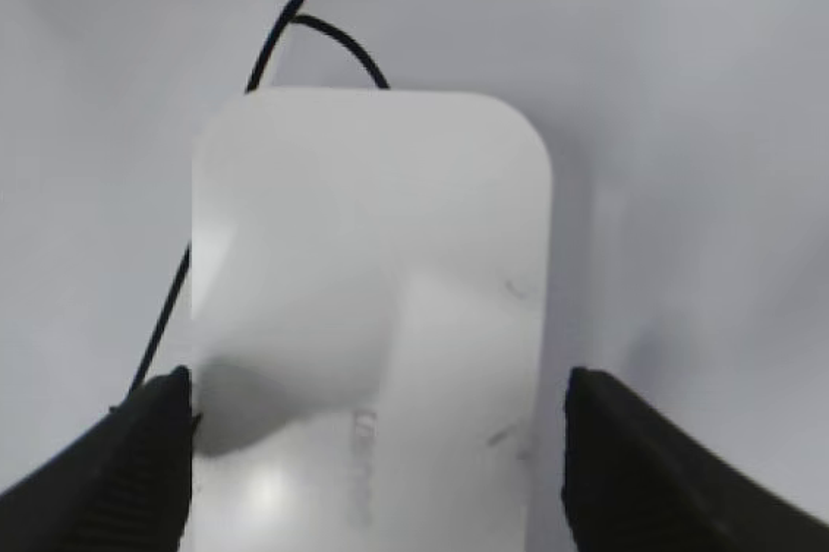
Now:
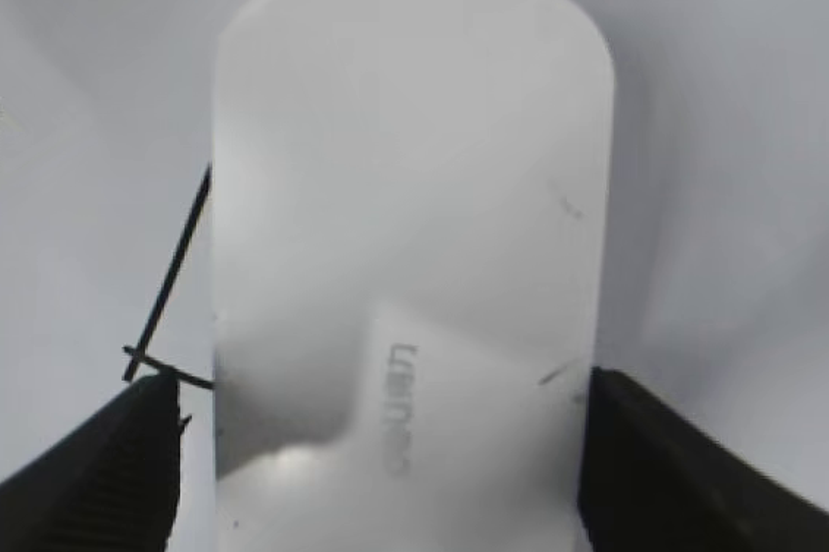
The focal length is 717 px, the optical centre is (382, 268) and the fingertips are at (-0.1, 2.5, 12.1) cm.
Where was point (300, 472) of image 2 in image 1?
[271, 520]
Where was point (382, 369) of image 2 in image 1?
[346, 432]
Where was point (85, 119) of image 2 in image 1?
[75, 199]
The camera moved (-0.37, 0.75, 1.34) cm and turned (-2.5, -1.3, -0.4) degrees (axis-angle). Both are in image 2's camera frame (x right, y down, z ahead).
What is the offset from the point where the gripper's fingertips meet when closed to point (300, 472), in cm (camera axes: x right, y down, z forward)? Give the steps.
In image 1: (271, 520)
Lens distortion: small, but there's too little parallax to triangulate reliably
Depth by eye ≈ 11.7 cm
Right of the camera = (x − centre x) × depth / focal length = (300 − 382) × 11.7 / 717 = -1.3 cm
Down from the camera = (y − centre y) × depth / focal length = (472 − 268) × 11.7 / 717 = 3.3 cm
From the fingertips = (right, down, depth) − fingertips = (-1.3, 3.3, 11.7) − (-0.1, 2.5, 12.1) = (-1.2, 0.8, -0.4) cm
Is that point where the fingertips would close? yes
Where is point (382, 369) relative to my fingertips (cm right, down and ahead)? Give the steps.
In image 1: (346, 432)
Lens distortion: small
Corrected for the turn = (346, 432) rotated by (2.5, 1.3, 0.4) degrees = (362, 399)
Shift in y = 399 − 369 = 30 px
Pixels from centre = 399 − 268 = 131 px
Depth = (focal length × move down − pixels from centre × move ahead) / shift = (717 × 0.75 − 131 × 1.34) / 30 = (537.75 − 175.54) / 30 = 362.21 / 30 = 12.1 cm
Right of the camera = (x − centre x) × depth / focal length = (382 − 382) × 12.1 / 717 = 0.0 cm
Down from the camera = (y − centre y) × depth / focal length = (369 − 268) × 12.1 / 717 = 1.7 cm
From the fingertips = (right, down, depth) − fingertips = (0.0, 1.7, 12.1) − (-0.1, 2.5, 12.1) = (0.1, -0.8, 0.0) cm
Is that point where the fingertips would close? yes
